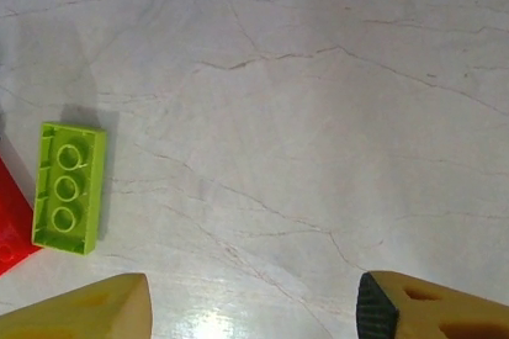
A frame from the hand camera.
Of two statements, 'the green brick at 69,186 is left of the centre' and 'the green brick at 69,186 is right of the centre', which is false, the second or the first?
the second

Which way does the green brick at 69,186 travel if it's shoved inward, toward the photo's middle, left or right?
right

